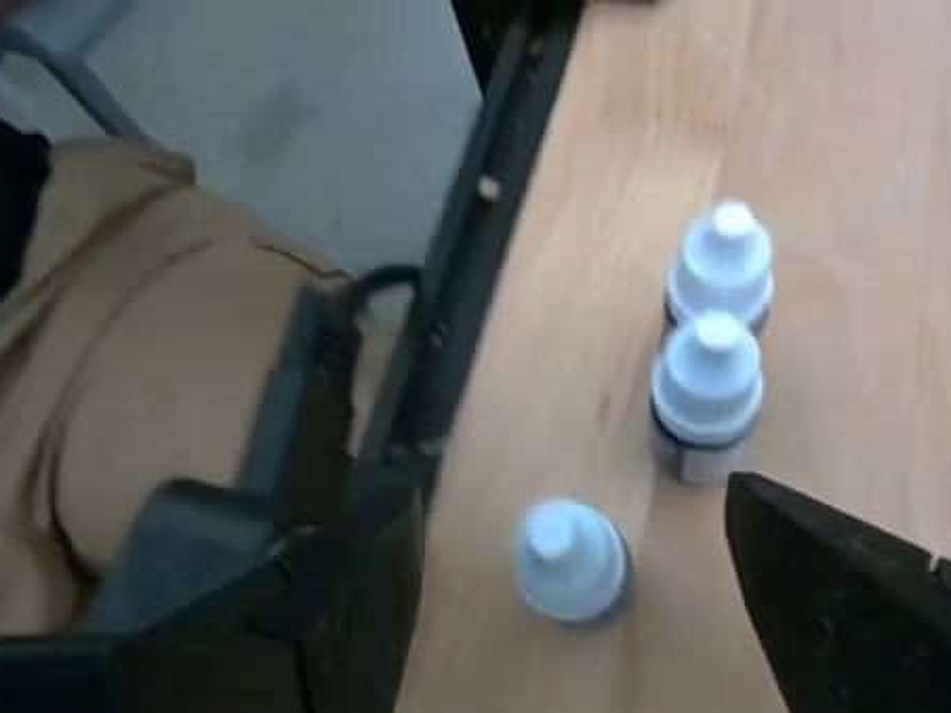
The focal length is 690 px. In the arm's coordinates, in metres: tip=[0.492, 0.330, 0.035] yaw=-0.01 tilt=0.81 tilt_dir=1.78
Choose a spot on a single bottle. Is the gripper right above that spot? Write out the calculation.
Single bottle: pixel (571, 562)
Where the gripper would land: (577, 498)
Gap right in the picture: about 0.001 m
Gap up in the picture: about -0.012 m
Picture right, in the arm's axes = (cos(yaw), sin(yaw)) = (cos(-0.01), sin(-0.01)) = (1.000, -0.010)
Picture up, in the arm's axes = (-sin(yaw), cos(yaw)) = (0.010, 1.000)
Move = gap right * picture right + gap up * picture up = 0.001 * (1.000, -0.010) + (-0.012) * (0.010, 1.000) = (0.001, -0.012) m
Target = tip + move = (0.492, 0.330) + (0.001, -0.012) = (0.493, 0.318) m
Distance to move = sqrt(0.001^2 + (-0.012)^2) = 0.012 m
Lined up (within 0.02 m)? 0.012 < 0.02, so yes
